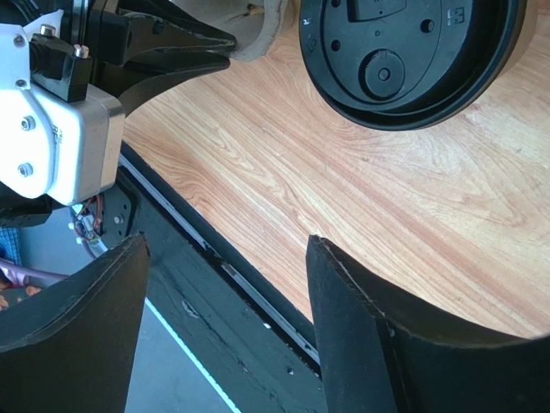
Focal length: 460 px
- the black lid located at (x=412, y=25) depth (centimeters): 16.8
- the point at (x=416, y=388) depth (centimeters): 6.4
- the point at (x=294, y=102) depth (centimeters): 33.7
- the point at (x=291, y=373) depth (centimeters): 40.9
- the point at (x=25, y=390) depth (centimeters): 6.0
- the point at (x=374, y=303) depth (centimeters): 9.0
